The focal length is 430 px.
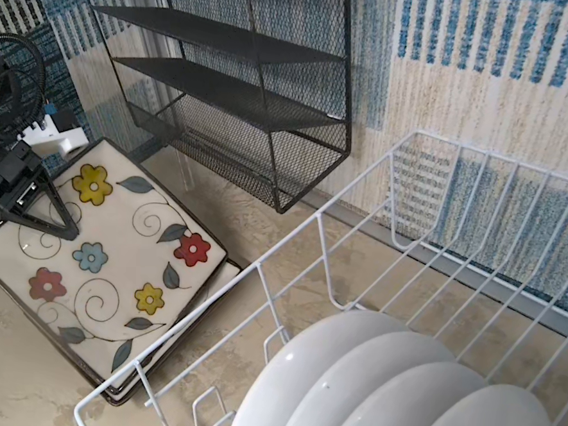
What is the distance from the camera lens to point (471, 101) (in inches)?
18.99

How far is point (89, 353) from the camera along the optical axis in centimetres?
43.2

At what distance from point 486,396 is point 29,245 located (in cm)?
45.6

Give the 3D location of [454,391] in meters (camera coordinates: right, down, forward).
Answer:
(0.086, 0.090, 0.255)

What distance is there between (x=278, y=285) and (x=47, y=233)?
10.94 inches

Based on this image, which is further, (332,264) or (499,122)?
(332,264)

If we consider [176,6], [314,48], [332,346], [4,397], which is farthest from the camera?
[176,6]

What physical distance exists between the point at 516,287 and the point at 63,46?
668 mm

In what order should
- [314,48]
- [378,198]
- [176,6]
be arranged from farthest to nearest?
[176,6]
[378,198]
[314,48]

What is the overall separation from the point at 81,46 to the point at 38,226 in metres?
0.369

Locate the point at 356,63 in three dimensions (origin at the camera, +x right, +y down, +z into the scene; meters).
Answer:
(0.071, -0.155, 0.543)

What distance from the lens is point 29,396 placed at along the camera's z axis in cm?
42.9

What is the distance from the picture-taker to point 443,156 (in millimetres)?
526

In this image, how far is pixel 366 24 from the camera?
51.1cm

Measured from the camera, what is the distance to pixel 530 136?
18.34 inches

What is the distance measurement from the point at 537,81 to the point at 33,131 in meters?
0.486

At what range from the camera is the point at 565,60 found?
0.422 m

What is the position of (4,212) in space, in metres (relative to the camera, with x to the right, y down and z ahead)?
(-0.289, -0.003, 0.397)

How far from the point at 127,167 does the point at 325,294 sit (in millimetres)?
287

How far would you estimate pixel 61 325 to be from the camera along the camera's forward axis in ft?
1.439

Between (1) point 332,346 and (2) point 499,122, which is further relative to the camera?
(2) point 499,122

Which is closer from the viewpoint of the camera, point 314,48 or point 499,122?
point 499,122

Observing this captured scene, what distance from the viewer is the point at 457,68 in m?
0.476
